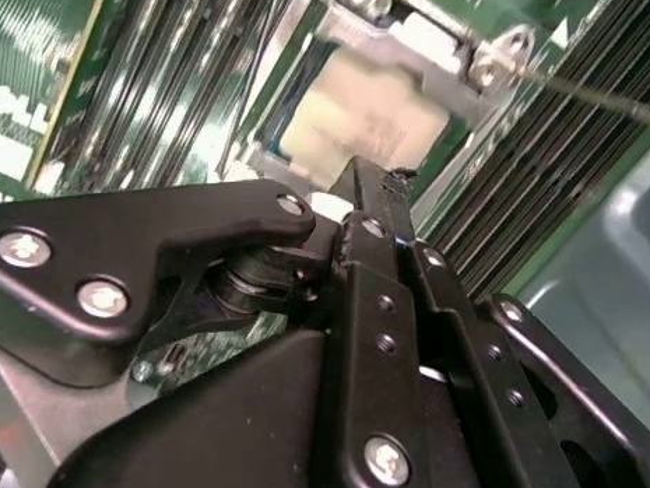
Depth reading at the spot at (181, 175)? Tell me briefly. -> 185 millimetres.
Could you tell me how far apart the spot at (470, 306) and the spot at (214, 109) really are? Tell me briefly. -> Approximately 104 millimetres.
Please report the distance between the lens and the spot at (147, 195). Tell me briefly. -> The spot at (147, 195) sits about 91 millimetres away.
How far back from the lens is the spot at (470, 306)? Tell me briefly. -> Approximately 113 millimetres.
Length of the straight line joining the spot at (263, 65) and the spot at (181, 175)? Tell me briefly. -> roughly 47 millimetres
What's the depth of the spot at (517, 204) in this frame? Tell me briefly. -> 194 millimetres from the camera.
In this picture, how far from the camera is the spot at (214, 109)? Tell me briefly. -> The camera is 173 millimetres from the spot at (214, 109).
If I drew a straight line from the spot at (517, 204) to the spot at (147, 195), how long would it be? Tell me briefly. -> ~142 millimetres
